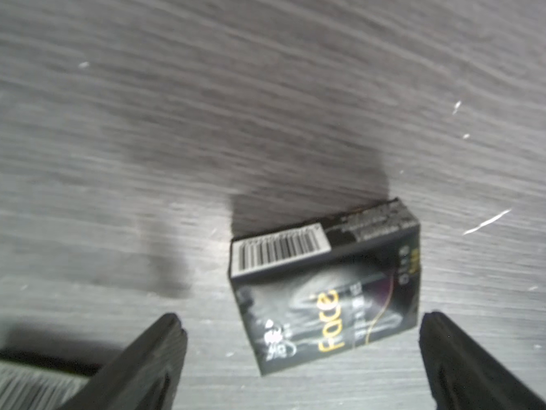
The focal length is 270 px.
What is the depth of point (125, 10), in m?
0.069
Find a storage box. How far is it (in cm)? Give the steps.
Pixel: (327, 276)
Edge pixels: (239, 309), (420, 264)
Size in pixels = √((420 - 239)² + (309 - 264)²) = 187 px
Actual size ≈ 6.0 cm
Depth = focal length · actual size / size in pixels = 270 · 6.0 / 187 = 8.7 cm
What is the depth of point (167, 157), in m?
0.084
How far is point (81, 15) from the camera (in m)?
0.068
